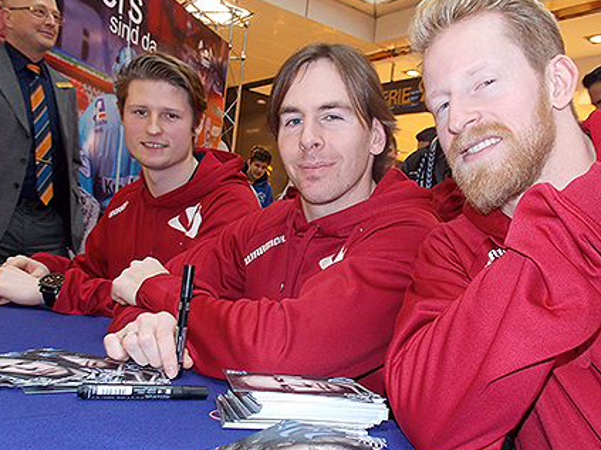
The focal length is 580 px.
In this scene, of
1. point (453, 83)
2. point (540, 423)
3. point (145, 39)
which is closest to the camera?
point (540, 423)

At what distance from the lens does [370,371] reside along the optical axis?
1.30 metres

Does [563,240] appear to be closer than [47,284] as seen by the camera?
Yes

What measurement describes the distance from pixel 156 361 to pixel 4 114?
2640mm

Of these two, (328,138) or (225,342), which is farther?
(328,138)

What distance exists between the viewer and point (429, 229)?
4.86 ft

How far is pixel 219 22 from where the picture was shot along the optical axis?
6644mm

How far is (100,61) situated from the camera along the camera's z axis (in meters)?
4.34

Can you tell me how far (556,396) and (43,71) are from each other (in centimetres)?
353

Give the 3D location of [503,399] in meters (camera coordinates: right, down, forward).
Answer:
(0.32, 0.27, 0.90)

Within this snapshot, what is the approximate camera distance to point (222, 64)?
6483 mm

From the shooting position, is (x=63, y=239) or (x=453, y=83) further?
(x=63, y=239)

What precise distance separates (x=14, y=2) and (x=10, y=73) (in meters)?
0.43

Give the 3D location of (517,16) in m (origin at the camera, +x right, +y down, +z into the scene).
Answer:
(0.47, -0.45, 1.26)

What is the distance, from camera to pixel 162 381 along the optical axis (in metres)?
1.14

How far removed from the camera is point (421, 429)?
89 centimetres

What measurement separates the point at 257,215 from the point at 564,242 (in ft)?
3.80

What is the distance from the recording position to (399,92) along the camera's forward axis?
7.96 m

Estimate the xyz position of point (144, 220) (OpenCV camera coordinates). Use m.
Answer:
(-0.66, -0.02, 2.51)

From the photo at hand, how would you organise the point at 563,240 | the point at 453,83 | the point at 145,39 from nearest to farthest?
the point at 563,240
the point at 453,83
the point at 145,39

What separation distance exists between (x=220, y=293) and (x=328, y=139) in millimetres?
604

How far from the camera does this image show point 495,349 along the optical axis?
2.88ft

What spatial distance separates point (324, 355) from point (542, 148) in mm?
623
